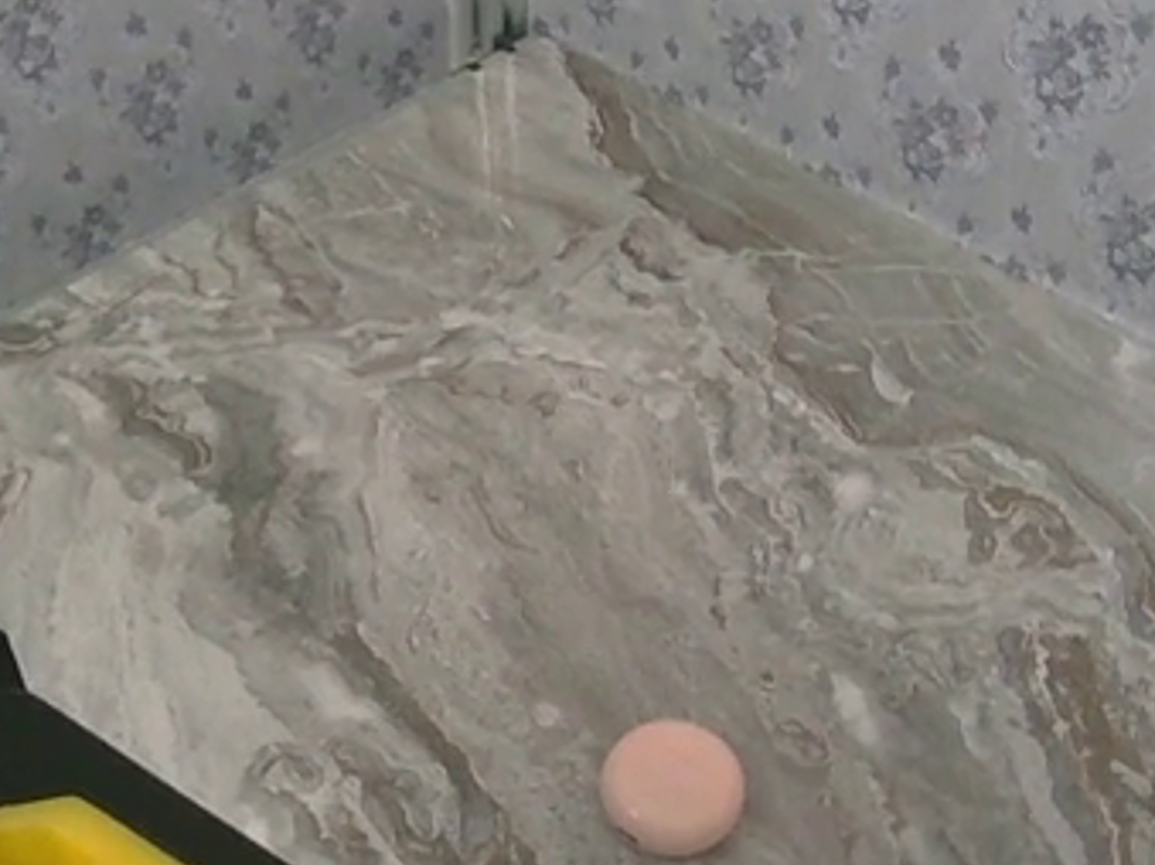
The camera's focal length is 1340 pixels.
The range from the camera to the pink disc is 45.8 cm.
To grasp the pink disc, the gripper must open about 4.9 cm.
